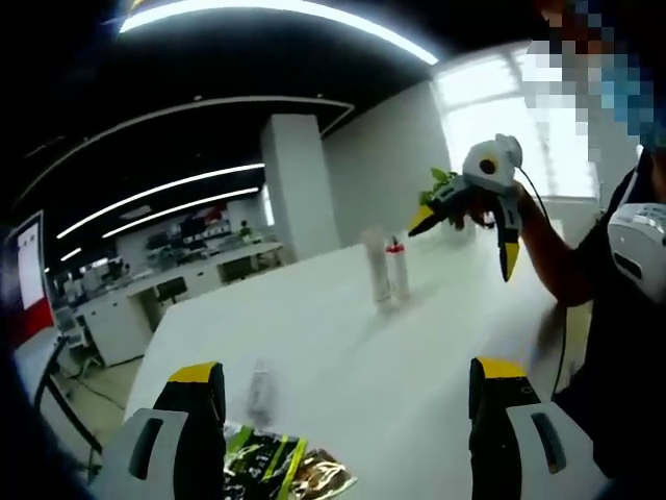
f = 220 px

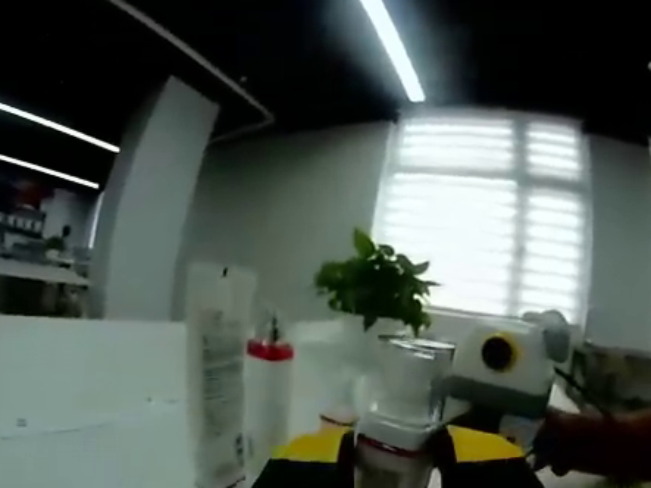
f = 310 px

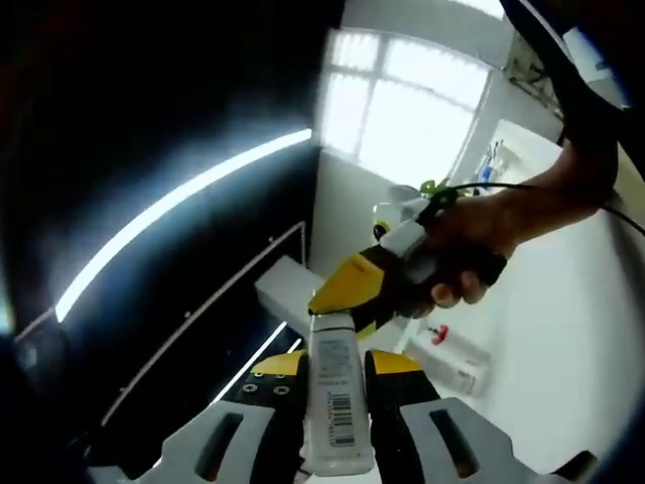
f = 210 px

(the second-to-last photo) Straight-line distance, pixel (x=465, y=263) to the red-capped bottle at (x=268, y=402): 2.22 meters.
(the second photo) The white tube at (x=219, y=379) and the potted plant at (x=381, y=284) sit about 0.71 meters from each other.
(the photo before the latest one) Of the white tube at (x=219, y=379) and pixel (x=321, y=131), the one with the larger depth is pixel (x=321, y=131).
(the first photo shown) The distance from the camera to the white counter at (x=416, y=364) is 0.30 meters.
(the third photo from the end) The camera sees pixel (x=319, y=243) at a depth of 3.13 meters.
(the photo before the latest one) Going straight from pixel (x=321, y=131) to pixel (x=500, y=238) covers 2.03 meters.
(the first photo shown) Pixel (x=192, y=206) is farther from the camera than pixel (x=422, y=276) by 3.74 meters.
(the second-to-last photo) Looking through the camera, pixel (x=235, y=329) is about 0.19 meters away.
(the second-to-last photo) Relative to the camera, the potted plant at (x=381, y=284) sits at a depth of 0.85 meters.
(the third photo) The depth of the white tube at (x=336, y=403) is 0.08 meters.
